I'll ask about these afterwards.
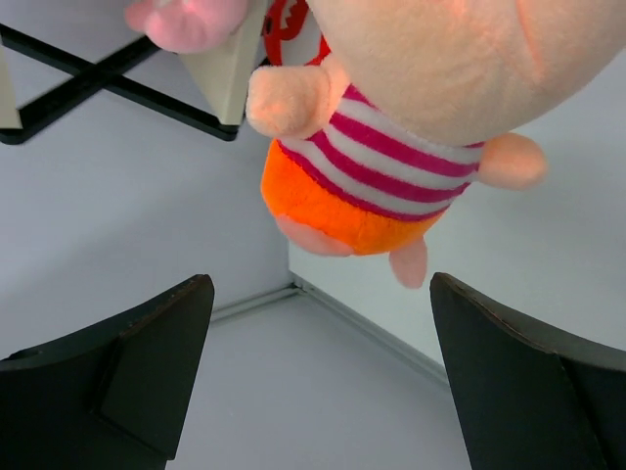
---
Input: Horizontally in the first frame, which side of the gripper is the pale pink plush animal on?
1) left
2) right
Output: 1) left
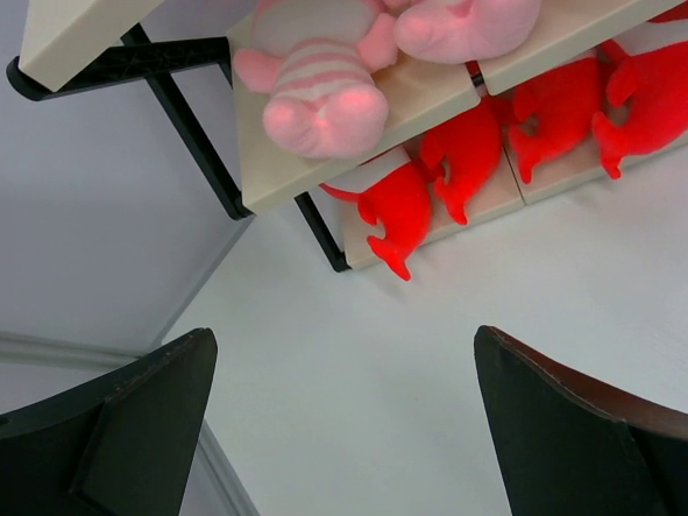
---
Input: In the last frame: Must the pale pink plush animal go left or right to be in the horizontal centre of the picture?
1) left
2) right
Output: 1) left
